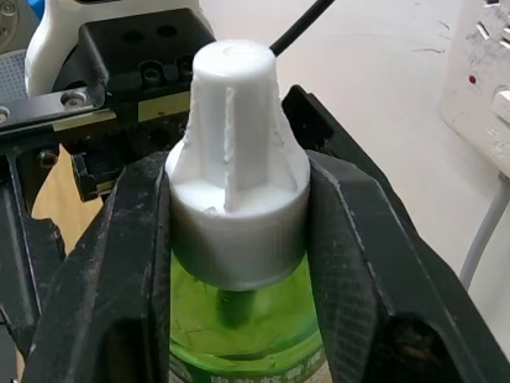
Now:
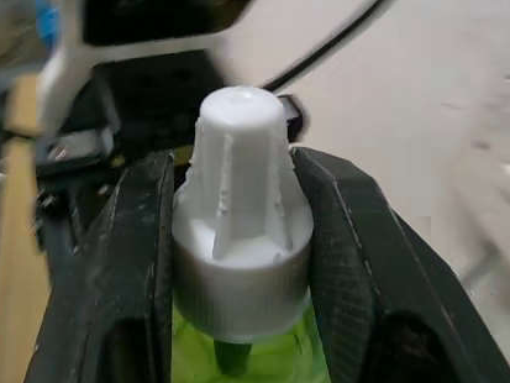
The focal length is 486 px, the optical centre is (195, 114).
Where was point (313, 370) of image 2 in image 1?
hidden
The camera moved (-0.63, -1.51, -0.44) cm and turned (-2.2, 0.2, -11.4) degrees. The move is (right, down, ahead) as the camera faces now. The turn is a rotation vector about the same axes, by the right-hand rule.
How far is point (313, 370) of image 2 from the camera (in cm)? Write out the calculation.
Same point in image 1: hidden, so can't triangulate
Depth ~ 10.2 cm
